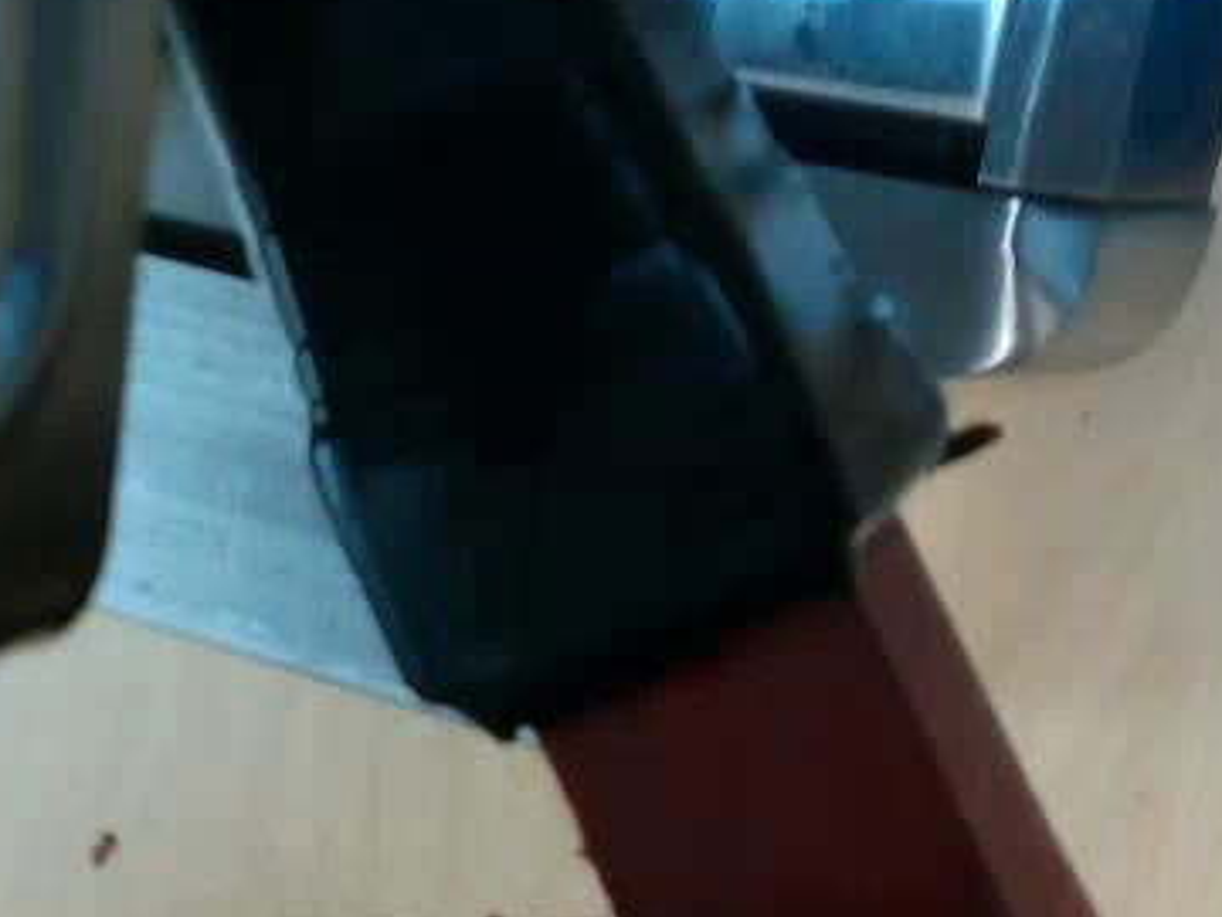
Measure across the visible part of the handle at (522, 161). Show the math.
True size ≈ 2.3 cm
Opposite edges: (265, 280), (725, 68)
Apparent size = √((725 − 265)² + (280 − 68)²) = 507 px
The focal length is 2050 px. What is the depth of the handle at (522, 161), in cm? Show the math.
Distance = focal length × true size / apparent size = 2050 × 2.3 / 507 = 9.3 cm
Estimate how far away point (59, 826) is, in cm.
33.4
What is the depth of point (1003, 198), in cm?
21.6
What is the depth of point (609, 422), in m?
0.090
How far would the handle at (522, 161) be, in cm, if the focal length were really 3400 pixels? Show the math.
Distance = focal length × true size / apparent size = 3400 × 2.3 / 507 = 15.4 cm
